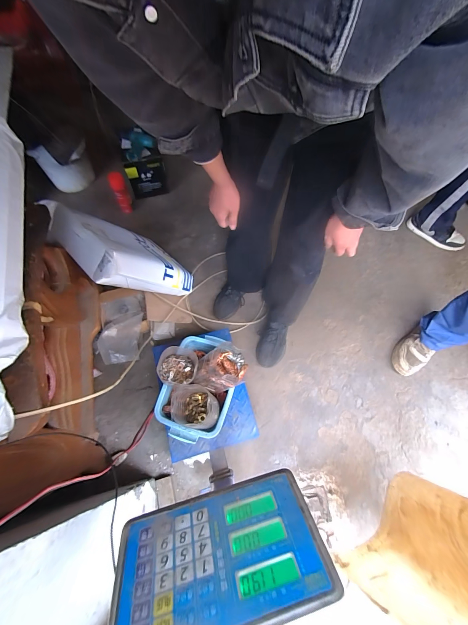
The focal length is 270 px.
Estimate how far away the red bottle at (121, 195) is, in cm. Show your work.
Endpoints: (113, 171), (127, 213)
Real size ≈ 22.1 cm
Apparent size = sqrt((127 - 113)^2 + (213 - 171)^2) = 44 px
Depth = focal length * real size / apparent size = 270 * 22.1 / 44 = 135.6 cm
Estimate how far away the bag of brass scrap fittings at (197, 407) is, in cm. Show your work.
Endpoints: (169, 407), (219, 407)
Real size ≈ 13.4 cm
Apparent size = 219 - 169 = 50 px
Depth = focal length * real size / apparent size = 270 * 13.4 / 50 = 72.4 cm
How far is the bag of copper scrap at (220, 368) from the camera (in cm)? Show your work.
Endpoints: (194, 383), (237, 349)
Real size ≈ 15.2 cm
Apparent size = sqrt((237 - 194)^2 + (383 - 349)^2) = 55 px
Depth = focal length * real size / apparent size = 270 * 15.2 / 55 = 74.6 cm
